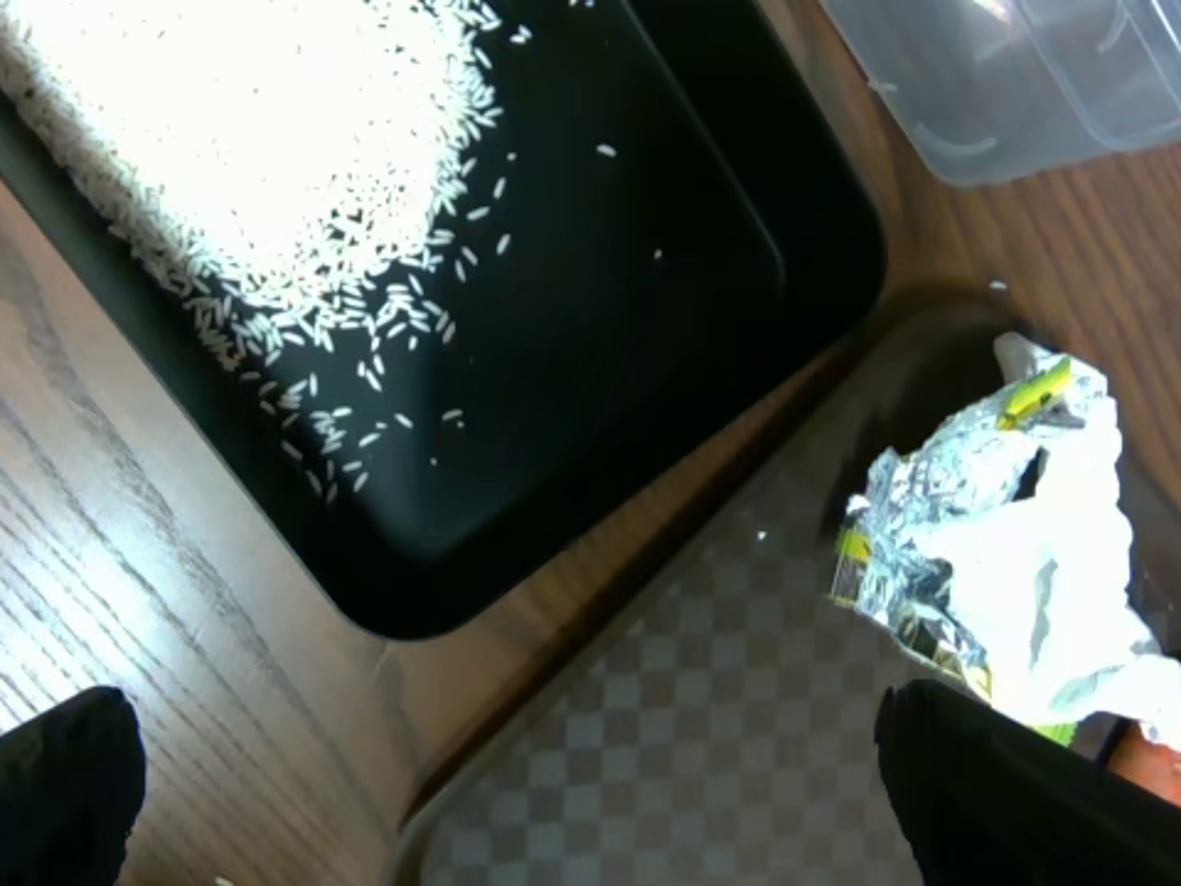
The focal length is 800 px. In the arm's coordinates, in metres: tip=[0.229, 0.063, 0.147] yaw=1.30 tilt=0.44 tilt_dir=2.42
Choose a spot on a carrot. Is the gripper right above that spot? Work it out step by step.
Carrot: at (1179, 776)
Spot straight below the gripper: (400, 520)
Gap right in the picture ≈ 0.268 m
Gap up in the picture ≈ -0.091 m
Picture right, in the arm's axes = (cos(yaw), sin(yaw)) = (cos(1.30), sin(1.30)) = (0.267, 0.964)
Picture up, in the arm's axes = (-sin(yaw), cos(yaw)) = (-0.964, 0.267)
Move = gap right · picture right + gap up · picture up = 0.268 · (0.267, 0.964) + (-0.091) · (-0.964, 0.267) = (0.159, 0.234) m
Goal = tip + move = (0.229, 0.063) + (0.159, 0.234) = (0.388, 0.297) m
Distance to move = √(0.159² + 0.234²) = 0.283 m
Lined up (within 0.02 m)? 0.283 ≥ 0.02, so no
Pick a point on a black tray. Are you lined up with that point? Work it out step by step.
Black tray: at (687, 271)
Spot straight below the gripper: (400, 520)
Gap right in the picture ≈ 0.090 m
Gap up in the picture ≈ 0.079 m
Picture right, in the arm's axes = (cos(yaw), sin(yaw)) = (cos(1.30), sin(1.30)) = (0.267, 0.964)
Picture up, in the arm's axes = (-sin(yaw), cos(yaw)) = (-0.964, 0.267)
Move = gap right · picture right + gap up · picture up = 0.090 · (0.267, 0.964) + 0.079 · (-0.964, 0.267) = (-0.052, 0.108) m
Goal = tip + move = (0.229, 0.063) + (-0.052, 0.108) = (0.177, 0.171) m
Distance to move = √((-0.052)² + 0.108²) = 0.120 m
Lined up (within 0.02 m)? 0.120 ≥ 0.02, so no
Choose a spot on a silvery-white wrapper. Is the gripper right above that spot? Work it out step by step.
Silvery-white wrapper: at (987, 579)
Spot straight below the gripper: (400, 520)
Gap right in the picture ≈ 0.183 m
Gap up in the picture ≈ -0.017 m
Picture right, in the arm's axes = (cos(yaw), sin(yaw)) = (cos(1.30), sin(1.30)) = (0.267, 0.964)
Picture up, in the arm's axes = (-sin(yaw), cos(yaw)) = (-0.964, 0.267)
Move = gap right · picture right + gap up · picture up = 0.183 · (0.267, 0.964) + (-0.017) · (-0.964, 0.267) = (0.065, 0.172) m
Goal = tip + move = (0.229, 0.063) + (0.065, 0.172) = (0.294, 0.235) m
Distance to move = √(0.065² + 0.172²) = 0.184 m
Lined up (within 0.02 m)? 0.184 ≥ 0.02, so no
